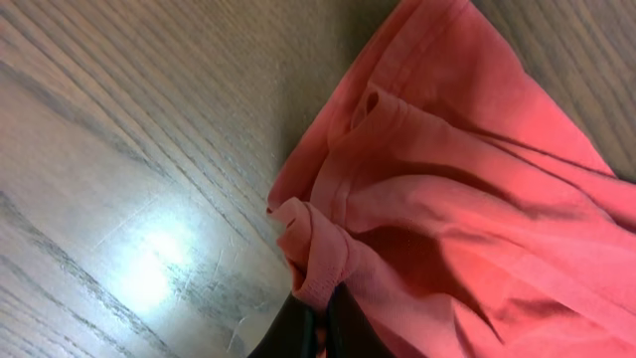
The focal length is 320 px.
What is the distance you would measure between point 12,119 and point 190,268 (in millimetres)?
112

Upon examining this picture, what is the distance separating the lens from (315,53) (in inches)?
7.00

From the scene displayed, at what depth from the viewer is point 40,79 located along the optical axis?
0.508ft

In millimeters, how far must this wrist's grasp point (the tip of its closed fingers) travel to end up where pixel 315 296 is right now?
18

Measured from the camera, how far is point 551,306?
209 millimetres

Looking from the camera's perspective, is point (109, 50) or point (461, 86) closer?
point (109, 50)

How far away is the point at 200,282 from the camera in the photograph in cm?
17.9

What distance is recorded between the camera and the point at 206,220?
17.6 centimetres

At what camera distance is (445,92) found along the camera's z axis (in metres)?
0.182

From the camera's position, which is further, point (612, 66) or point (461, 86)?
point (612, 66)

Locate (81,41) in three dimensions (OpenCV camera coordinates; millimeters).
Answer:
(-117, -68, 156)

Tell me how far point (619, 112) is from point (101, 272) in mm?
339

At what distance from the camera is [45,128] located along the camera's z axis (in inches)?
6.20

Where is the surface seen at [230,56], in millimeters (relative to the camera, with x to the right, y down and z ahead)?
(-48, -65, 170)

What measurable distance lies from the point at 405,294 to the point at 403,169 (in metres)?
0.068

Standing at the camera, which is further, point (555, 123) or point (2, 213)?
point (555, 123)

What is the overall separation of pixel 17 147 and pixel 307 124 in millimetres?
144

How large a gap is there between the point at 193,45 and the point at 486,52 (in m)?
0.161

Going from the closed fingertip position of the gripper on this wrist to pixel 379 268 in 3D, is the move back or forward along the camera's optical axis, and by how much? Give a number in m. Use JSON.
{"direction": "forward", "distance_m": 0.073}

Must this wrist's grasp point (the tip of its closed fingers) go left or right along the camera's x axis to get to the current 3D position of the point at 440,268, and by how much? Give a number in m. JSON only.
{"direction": "right", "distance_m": 0.071}

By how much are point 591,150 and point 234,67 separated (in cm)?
22.8

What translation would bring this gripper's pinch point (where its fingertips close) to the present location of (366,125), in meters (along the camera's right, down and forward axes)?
(0.025, -0.062, 0.074)

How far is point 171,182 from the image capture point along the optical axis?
6.73 inches

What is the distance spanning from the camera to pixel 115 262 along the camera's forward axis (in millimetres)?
170

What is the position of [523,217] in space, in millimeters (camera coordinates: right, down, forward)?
(122, 23, 193)
